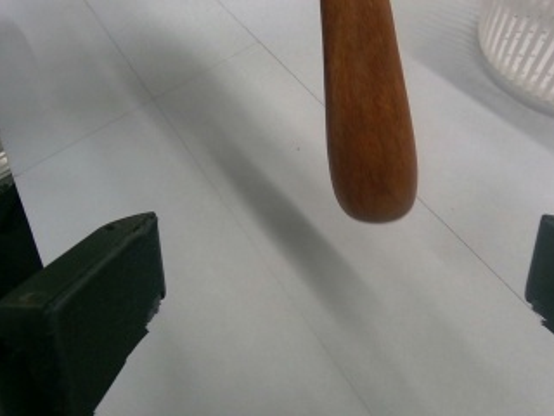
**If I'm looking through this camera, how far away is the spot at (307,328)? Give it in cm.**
I'd say 18.9cm.

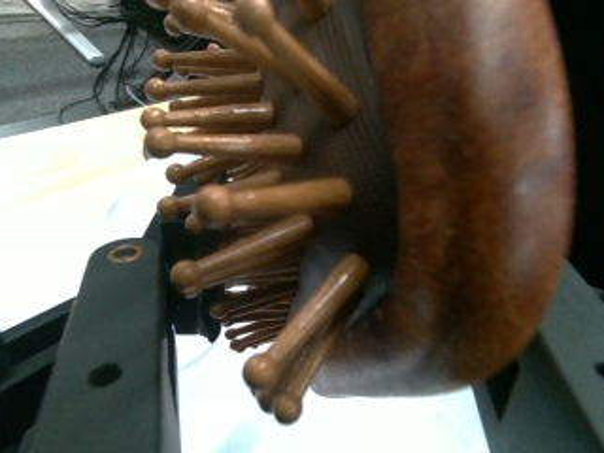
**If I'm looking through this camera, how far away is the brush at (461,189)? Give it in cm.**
I'd say 5.0cm.

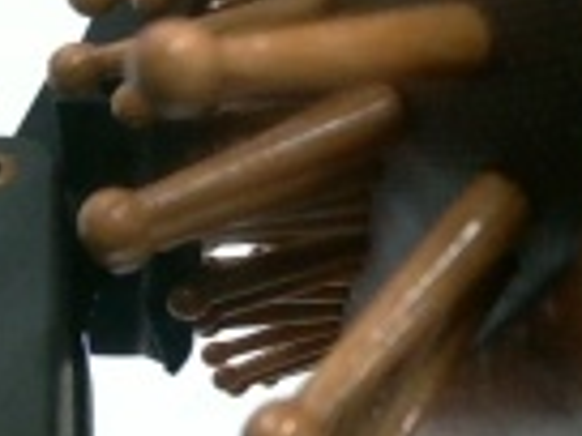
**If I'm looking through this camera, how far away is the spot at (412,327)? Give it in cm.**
I'd say 6.9cm.

